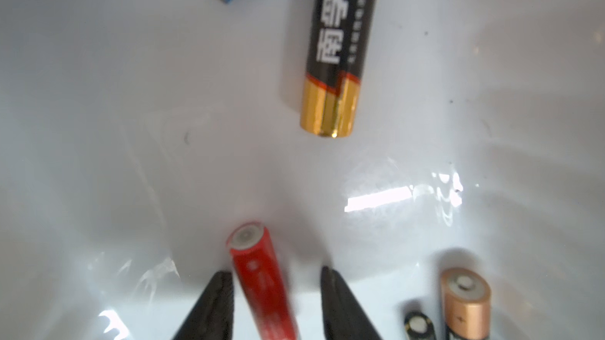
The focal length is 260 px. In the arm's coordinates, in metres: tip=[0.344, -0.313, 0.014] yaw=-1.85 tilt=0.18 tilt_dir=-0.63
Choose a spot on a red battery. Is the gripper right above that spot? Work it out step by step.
Red battery: pixel (248, 244)
Going straight down, the gripper lands at: (278, 284)
Offset right in the picture ≈ -0.009 m
Offset up in the picture ≈ 0.022 m
Picture right, in the arm's axes = (cos(yaw), sin(yaw)) = (cos(-1.85), sin(-1.85)) = (-0.276, -0.961)
Picture up, in the arm's axes = (-sin(yaw), cos(yaw)) = (0.961, -0.276)
Move = offset right × picture right + offset up × picture up = -0.009 × (-0.276, -0.961) + 0.022 × (0.961, -0.276) = (0.024, 0.003) m
Goal = tip + move = (0.344, -0.313) + (0.024, 0.003) = (0.368, -0.310) m
Distance to move = √(0.024² + 0.003²) = 0.024 m
Lined up (within 0.02 m)? 0.024 ≥ 0.02, so no
